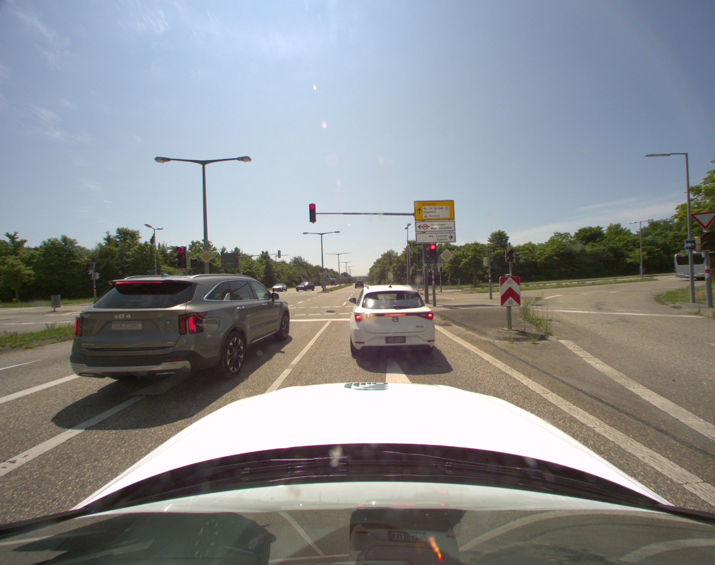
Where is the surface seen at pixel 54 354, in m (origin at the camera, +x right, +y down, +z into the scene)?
(-7.04, 1.66, 6.11)

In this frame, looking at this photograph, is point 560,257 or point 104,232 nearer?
point 104,232

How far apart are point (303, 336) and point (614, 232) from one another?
285 feet

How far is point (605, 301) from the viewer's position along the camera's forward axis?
15144 mm

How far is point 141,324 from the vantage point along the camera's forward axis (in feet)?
11.5

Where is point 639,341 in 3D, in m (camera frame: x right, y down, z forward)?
(6.13, 1.32, 5.93)

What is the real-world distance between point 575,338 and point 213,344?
7.50 metres

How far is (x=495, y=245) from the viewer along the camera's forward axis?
5570 cm

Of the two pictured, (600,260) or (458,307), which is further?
(600,260)

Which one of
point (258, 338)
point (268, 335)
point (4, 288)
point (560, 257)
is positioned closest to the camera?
point (258, 338)

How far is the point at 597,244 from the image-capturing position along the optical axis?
187 feet

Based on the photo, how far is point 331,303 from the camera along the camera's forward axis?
19.4 metres

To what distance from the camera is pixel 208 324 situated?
385 centimetres

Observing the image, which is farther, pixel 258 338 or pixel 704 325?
pixel 704 325

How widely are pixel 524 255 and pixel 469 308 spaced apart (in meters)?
51.2

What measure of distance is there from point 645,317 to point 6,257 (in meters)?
75.9

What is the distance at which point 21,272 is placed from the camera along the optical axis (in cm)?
3600

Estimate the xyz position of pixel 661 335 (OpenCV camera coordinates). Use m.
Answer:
(7.16, 1.30, 6.41)

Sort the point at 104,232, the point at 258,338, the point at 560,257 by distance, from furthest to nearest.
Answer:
the point at 560,257 → the point at 104,232 → the point at 258,338

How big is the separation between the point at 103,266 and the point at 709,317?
6550cm

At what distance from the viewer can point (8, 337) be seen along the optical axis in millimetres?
7131

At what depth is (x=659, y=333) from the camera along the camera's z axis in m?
6.70

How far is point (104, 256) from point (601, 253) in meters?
94.1
